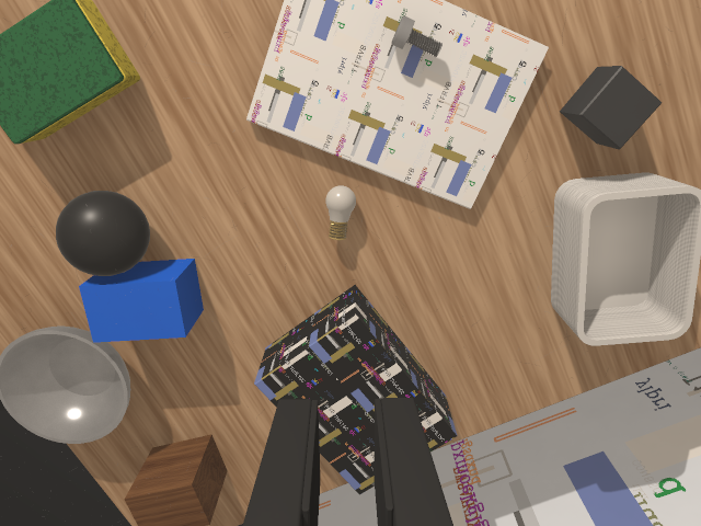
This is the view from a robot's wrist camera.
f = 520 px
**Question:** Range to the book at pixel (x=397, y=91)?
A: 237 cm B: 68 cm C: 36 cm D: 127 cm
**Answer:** C

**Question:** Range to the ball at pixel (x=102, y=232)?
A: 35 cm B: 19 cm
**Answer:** A

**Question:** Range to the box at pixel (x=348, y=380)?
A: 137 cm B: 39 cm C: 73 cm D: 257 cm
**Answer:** B

